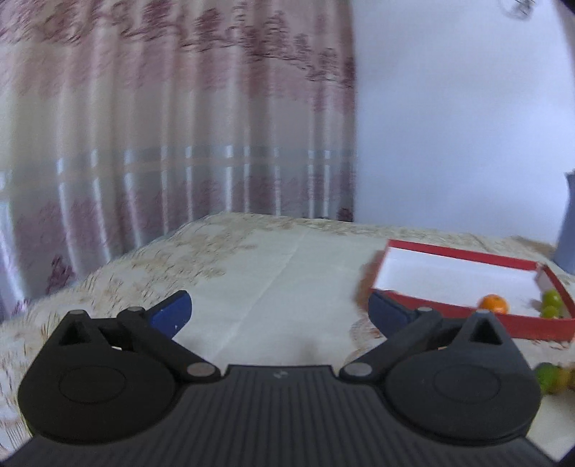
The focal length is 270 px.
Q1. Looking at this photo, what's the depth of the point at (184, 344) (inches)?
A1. 9.5 in.

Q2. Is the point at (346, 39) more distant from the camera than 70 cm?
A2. Yes.

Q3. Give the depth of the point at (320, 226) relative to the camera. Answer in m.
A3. 0.611 m.

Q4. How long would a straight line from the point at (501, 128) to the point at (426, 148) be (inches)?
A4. 14.9 in.

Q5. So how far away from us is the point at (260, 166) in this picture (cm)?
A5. 96.4 cm.

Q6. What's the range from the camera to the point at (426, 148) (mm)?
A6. 1037 mm.

